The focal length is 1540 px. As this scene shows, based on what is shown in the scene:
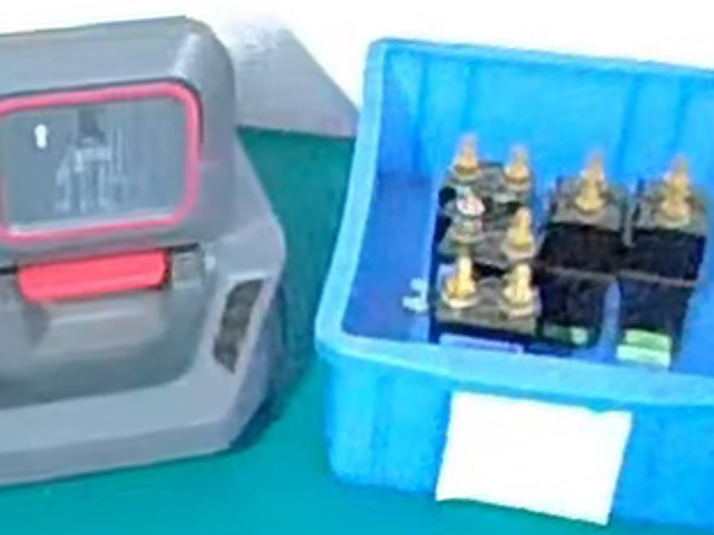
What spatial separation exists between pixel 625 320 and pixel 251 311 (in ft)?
0.581

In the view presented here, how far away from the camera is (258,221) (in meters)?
0.601

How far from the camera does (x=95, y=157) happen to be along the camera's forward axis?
546 millimetres

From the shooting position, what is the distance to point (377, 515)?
1.932 feet

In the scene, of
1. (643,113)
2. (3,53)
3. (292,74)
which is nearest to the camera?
(3,53)

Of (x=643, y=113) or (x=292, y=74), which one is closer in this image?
(x=643, y=113)

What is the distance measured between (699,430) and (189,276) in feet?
0.644

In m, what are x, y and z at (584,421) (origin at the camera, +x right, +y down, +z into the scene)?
(0.081, 0.055, 0.567)

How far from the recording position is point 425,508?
1.938 feet

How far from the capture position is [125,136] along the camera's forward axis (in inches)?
21.49

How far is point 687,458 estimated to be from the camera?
1.887 feet

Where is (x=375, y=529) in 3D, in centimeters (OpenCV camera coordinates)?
(0.7, 9.8, 58.5)

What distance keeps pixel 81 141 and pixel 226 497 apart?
0.488 feet

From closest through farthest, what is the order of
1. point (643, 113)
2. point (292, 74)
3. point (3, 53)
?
point (3, 53) < point (643, 113) < point (292, 74)

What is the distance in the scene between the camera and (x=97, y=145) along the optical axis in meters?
0.545

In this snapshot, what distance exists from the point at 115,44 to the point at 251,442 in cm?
16.6

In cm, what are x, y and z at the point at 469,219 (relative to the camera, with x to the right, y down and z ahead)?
(4.4, -1.9, 61.1)

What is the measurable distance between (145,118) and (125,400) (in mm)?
105

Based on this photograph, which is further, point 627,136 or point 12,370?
point 627,136

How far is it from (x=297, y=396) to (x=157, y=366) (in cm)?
7.2

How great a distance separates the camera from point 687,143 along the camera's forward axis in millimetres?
744

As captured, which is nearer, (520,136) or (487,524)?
(487,524)

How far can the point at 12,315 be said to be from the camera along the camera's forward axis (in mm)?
570
